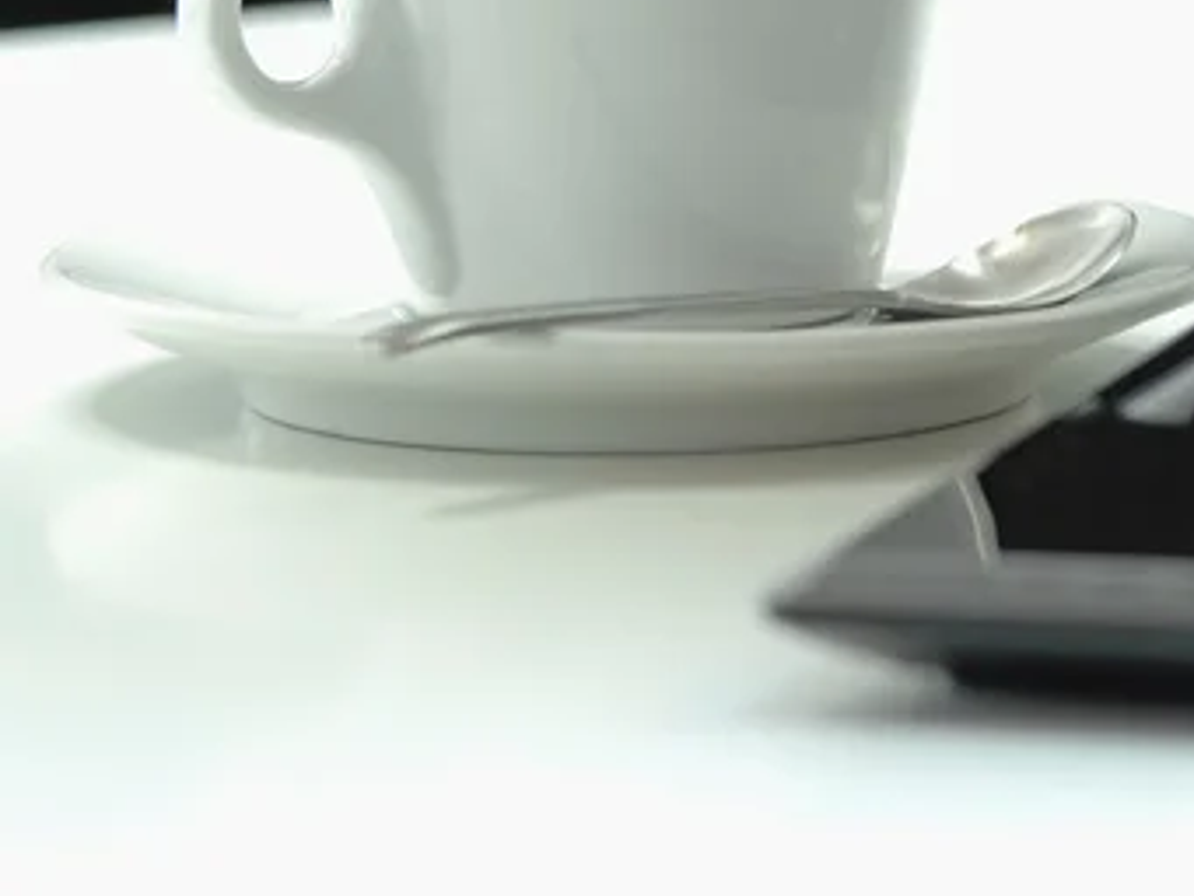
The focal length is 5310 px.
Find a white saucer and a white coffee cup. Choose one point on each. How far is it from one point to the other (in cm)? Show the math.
White saucer: pixel (646, 369), depth ≈ 64.9 cm
White coffee cup: pixel (614, 26), depth ≈ 68.6 cm
Offset across the image ≈ 4.1 cm
Depth offset = 68.6 - 64.9 = 3.7 cm
Total distance = √(offset across the image² + depth offset²) = √(4.1² + 3.7²) = 5.5 cm
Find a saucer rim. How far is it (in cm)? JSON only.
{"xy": [702, 344], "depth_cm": 64.5}
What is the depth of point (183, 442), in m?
0.684
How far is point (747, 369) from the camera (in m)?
0.649
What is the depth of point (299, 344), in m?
0.658
